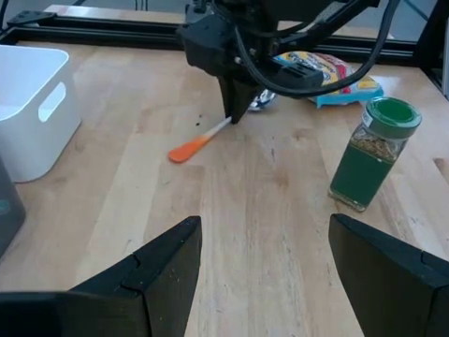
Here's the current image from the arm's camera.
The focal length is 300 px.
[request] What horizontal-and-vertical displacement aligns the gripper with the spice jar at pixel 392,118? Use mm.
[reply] right: 118, up: 12
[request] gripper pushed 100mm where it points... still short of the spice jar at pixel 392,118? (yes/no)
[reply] Yes.
